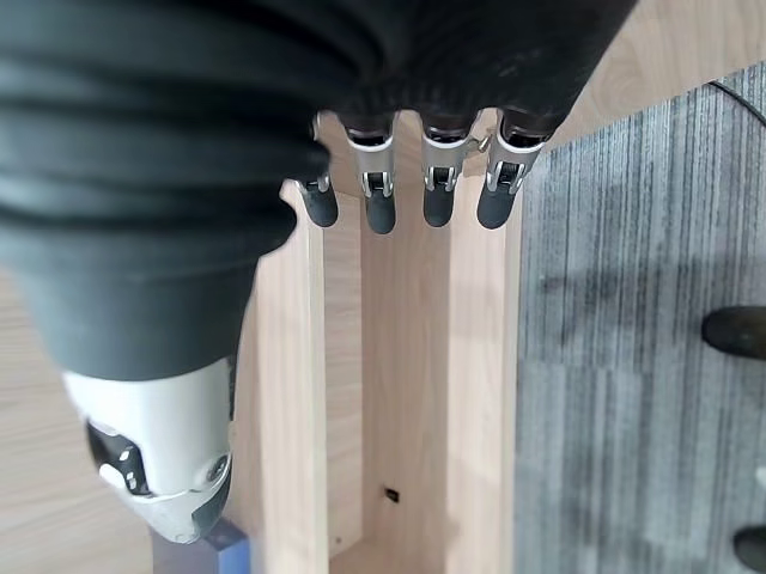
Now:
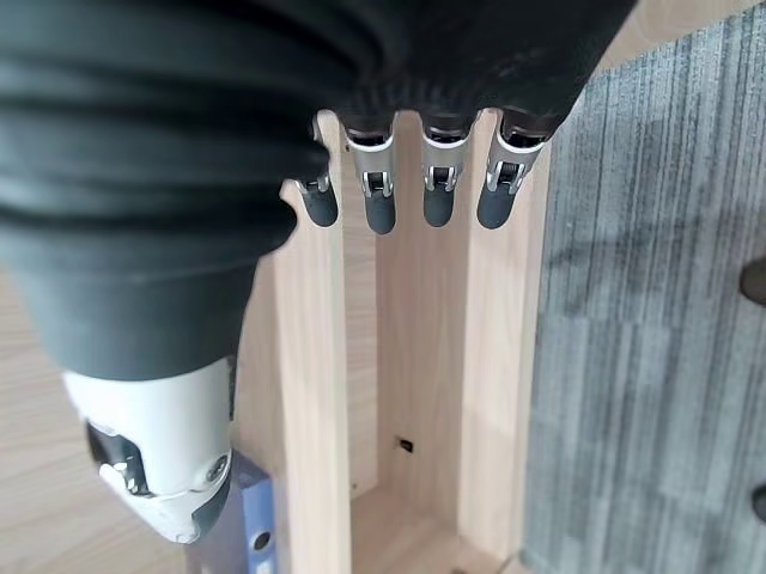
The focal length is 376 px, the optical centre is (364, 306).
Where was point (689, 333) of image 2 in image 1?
[660, 379]
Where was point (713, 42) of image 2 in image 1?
[662, 117]
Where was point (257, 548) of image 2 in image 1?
out of view
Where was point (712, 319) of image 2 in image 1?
[679, 366]
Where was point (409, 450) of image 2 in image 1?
[395, 500]
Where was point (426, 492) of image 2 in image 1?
[414, 545]
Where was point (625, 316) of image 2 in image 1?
[598, 363]
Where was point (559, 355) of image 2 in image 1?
[540, 401]
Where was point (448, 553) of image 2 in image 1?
out of view
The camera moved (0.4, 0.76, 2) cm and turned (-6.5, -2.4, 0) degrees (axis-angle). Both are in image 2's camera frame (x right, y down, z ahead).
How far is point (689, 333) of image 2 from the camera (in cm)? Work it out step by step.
In image 1: (660, 379)
Lens distortion: small
Corrected for the turn = (660, 379) rotated by (6.5, 2.4, 0) degrees = (681, 337)
Shift in x = 681 - 689 = -8 px, too small to triangulate
Estimated depth ≈ 52.5 cm
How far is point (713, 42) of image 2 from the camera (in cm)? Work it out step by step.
In image 1: (662, 117)
Lens distortion: too large to triangulate
Estimated depth ≈ 46.5 cm
